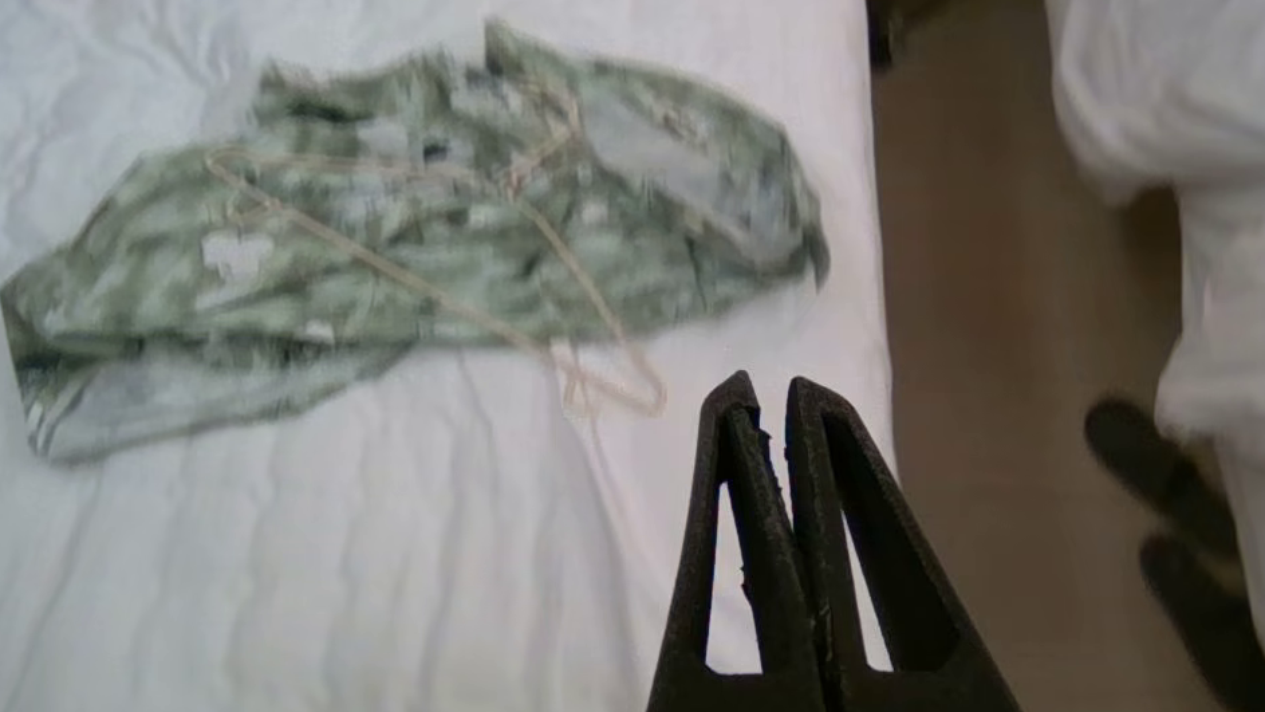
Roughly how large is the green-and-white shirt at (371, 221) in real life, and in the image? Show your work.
True size ≈ 57.9 cm
Endpoints: (1, 304), (782, 130)
Apparent size = √((782 - 1)² + (304 - 130)²) = 800 px
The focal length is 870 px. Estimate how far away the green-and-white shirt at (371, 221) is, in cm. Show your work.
Depth = focal length · true size / apparent size = 870 · 57.9 / 800 = 63.0 cm
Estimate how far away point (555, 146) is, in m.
0.694
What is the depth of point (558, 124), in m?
0.706
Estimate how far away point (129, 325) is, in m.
0.593
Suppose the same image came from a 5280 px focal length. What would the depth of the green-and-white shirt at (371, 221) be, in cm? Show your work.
Depth = focal length · true size / apparent size = 5280 · 57.9 / 800 = 382.1 cm
